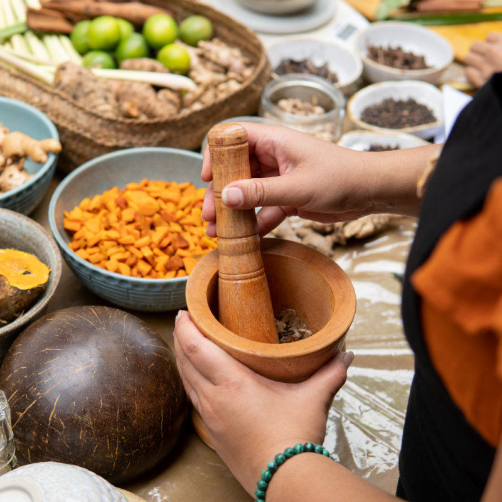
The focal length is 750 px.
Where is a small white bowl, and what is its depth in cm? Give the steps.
Position in the image: (408, 43)
Edge pixels: (354, 43), (453, 56)
Size in the image = √((453 - 354)² + (56 - 43)²) = 100 px
Physical size ≈ 12.9 cm
Depth = focal length × physical size / size in the image = 750 × 12.9 / 100 = 96.8 cm
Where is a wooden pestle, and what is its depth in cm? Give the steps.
Position in the image: (238, 243)
Edge pixels: (223, 125), (251, 339)
Size in the image = √((251 - 223)² + (339 - 125)²) = 216 px
Physical size ≈ 14.6 cm
Depth = focal length × physical size / size in the image = 750 × 14.6 / 216 = 50.7 cm
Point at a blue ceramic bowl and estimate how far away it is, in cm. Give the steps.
Position in the image: (119, 178)
Edge pixels: (120, 306), (127, 149)
Size in the image = √((127 - 120)² + (306 - 149)²) = 157 px
Physical size ≈ 14.3 cm
Depth = focal length × physical size / size in the image = 750 × 14.3 / 157 = 68.3 cm
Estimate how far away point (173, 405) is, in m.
0.539
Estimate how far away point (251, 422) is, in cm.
45.8
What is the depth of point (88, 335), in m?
0.539
